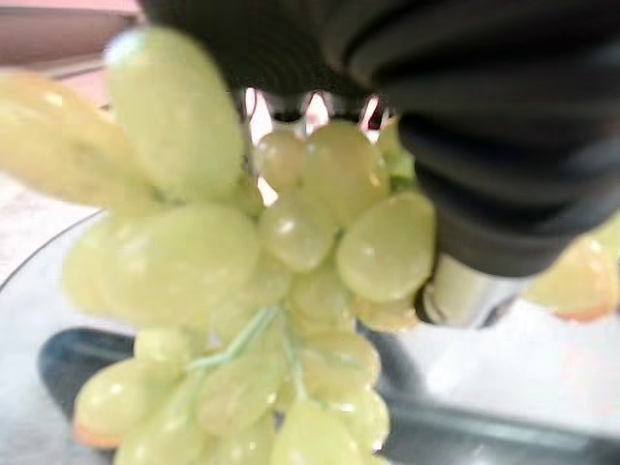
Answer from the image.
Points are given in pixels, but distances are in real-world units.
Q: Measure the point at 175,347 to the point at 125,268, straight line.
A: approx. 6cm
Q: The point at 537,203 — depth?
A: approx. 5cm
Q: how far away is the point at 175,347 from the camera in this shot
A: approx. 11cm
